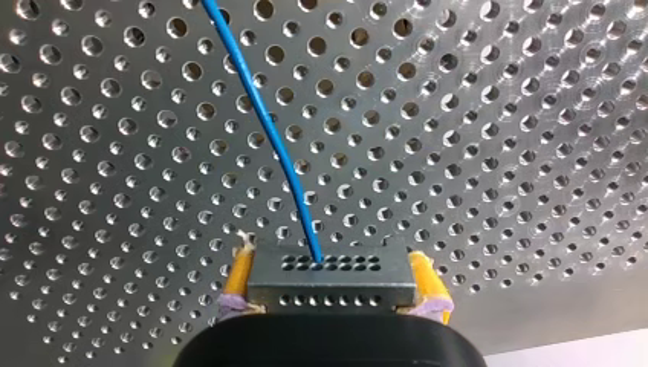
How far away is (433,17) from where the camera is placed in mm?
210

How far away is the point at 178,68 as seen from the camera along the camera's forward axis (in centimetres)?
21.6

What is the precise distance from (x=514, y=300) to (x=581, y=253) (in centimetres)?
5.1

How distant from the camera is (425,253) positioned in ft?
0.92

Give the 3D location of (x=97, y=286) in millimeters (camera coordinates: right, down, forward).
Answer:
(-140, 55, 282)

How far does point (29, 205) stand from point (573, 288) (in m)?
0.33

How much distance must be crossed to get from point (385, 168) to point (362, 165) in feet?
0.04

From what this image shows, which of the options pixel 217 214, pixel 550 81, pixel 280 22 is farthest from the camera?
pixel 217 214

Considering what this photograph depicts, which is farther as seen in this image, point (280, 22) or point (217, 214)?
point (217, 214)

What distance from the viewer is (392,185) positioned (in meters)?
0.26

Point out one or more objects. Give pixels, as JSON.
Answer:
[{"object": "grey connector", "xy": [332, 283]}, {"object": "blue cable", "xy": [260, 115]}]

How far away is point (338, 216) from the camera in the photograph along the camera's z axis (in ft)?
0.87

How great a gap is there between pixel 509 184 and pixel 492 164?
0.02 meters

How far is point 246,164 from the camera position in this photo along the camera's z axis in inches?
9.65

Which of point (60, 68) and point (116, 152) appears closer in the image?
point (60, 68)

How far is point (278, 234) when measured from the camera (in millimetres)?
270

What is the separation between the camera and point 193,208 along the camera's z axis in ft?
0.84

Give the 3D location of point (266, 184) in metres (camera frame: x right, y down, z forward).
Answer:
(-0.032, -0.007, 0.251)
